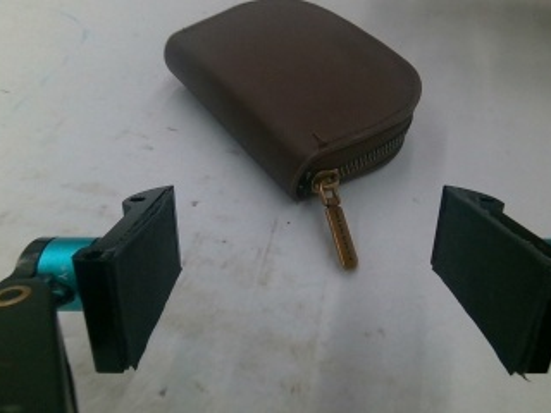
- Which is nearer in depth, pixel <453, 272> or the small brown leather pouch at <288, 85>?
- pixel <453, 272>
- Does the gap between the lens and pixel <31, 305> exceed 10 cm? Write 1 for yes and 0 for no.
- 0
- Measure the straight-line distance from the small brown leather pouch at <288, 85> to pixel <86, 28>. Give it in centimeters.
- 14.5 cm
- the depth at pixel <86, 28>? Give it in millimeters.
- 220 mm
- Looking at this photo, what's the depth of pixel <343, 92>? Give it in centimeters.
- 15.5 cm
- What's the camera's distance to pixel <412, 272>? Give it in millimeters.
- 140 mm
